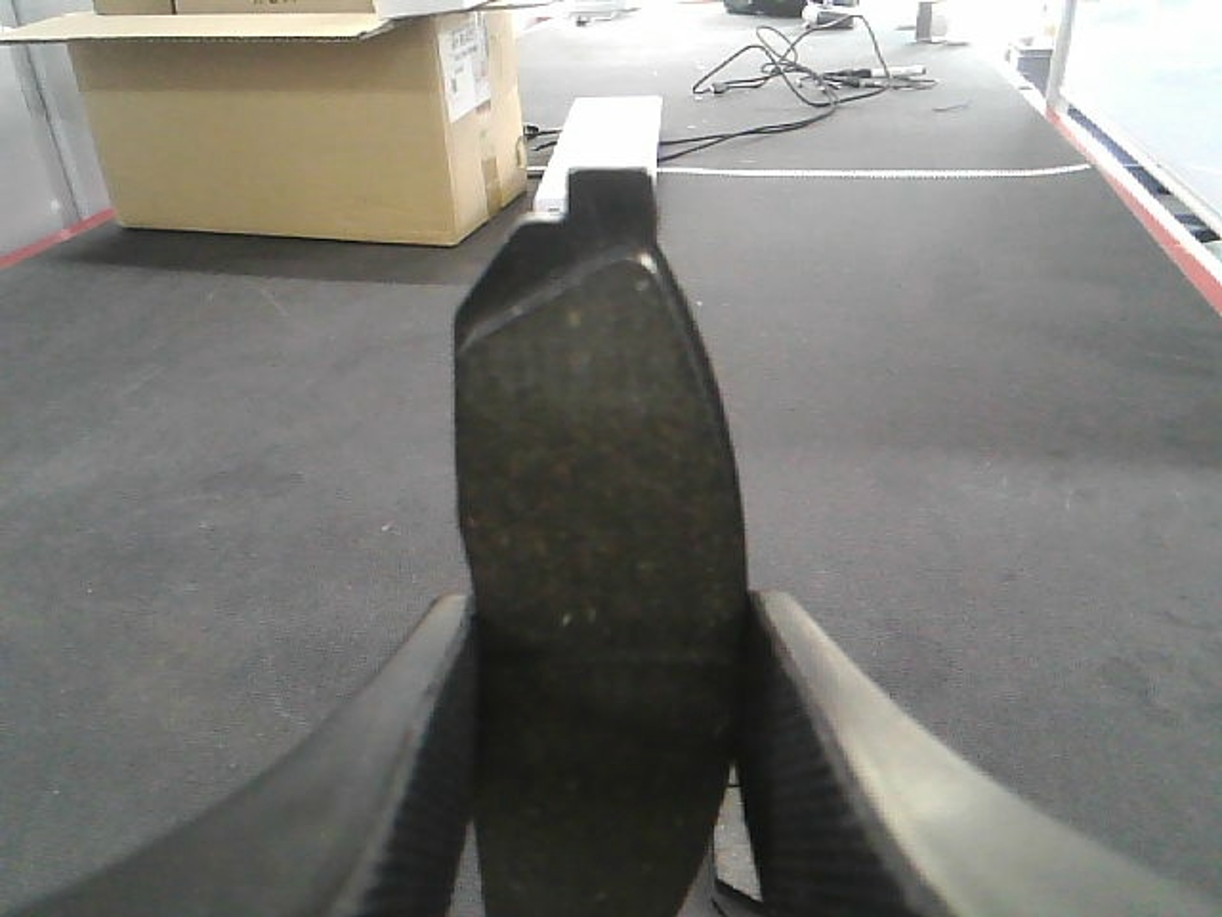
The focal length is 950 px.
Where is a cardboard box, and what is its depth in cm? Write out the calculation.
Location: (337, 125)
Edge pixels: (93, 129), (520, 127)
Span in pixels = sqrt((520 - 93)^2 + (129 - 127)^2) = 427 px
Actual span: about 50.6 cm
Distance = focal length * actual span / span in pixels = 950 * 50.6 / 427 = 112.6 cm
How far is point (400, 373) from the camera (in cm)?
80.7
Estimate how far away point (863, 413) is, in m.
0.71
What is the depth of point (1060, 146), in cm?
136.1
